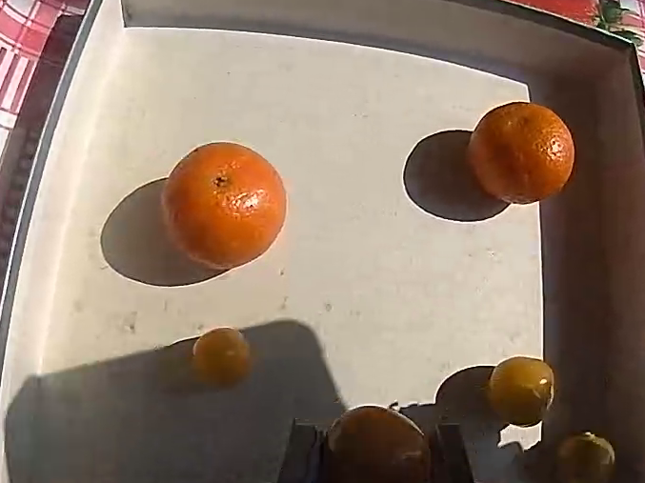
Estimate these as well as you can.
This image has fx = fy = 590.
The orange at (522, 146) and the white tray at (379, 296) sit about seven centimetres from each other.
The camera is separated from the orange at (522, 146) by nineteen centimetres.
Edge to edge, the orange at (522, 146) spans four centimetres.
